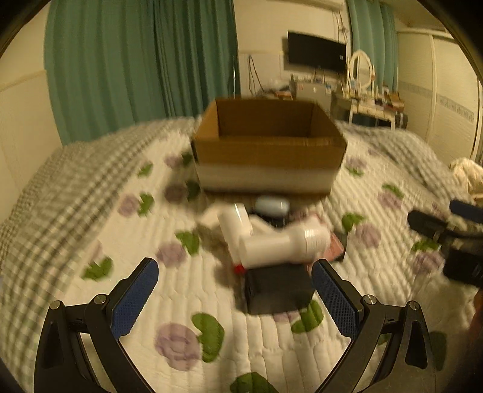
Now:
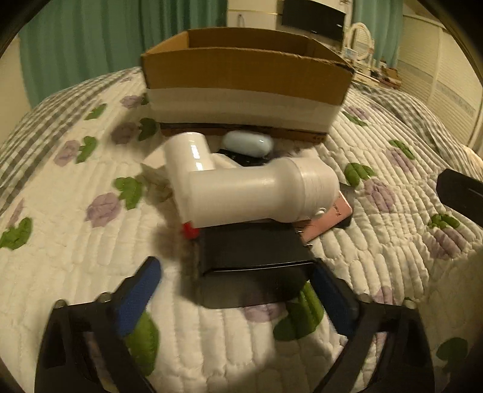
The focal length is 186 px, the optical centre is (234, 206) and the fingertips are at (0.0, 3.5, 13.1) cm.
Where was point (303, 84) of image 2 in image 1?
[309, 162]
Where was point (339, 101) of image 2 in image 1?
[337, 168]
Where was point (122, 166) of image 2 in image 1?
[178, 221]
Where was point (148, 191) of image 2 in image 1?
[202, 241]
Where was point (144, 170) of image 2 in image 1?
[198, 226]
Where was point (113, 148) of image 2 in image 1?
[168, 206]
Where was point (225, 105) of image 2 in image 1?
[254, 178]
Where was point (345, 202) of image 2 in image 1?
[337, 245]
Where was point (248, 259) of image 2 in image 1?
[276, 286]
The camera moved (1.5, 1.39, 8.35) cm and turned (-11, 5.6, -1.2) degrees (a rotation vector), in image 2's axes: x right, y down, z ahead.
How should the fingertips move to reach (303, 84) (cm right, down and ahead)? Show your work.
Same point in image 1: (309, 162)
Lens distortion: too large to triangulate
Depth by eye ≈ 13.9 cm
Right of the camera ≈ 6.5 cm
Down from the camera ≈ -11.6 cm
Offset = (right, down, depth) − fingertips = (6.5, -11.6, 13.9) − (0.0, 3.5, 13.1) = (6.5, -15.1, 0.8) cm
Would closing now pinch that exact spot? no
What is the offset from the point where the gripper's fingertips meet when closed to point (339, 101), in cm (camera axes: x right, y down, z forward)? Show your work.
Same point in image 1: (337, 168)
Lens distortion: too large to triangulate
Depth by eye ≈ 15.1 cm
Right of the camera ≈ 11.2 cm
Down from the camera ≈ -11.2 cm
Offset = (right, down, depth) − fingertips = (11.2, -11.2, 15.1) − (0.0, 3.5, 13.1) = (11.2, -14.7, 2.0) cm
Would closing now pinch that exact spot? no
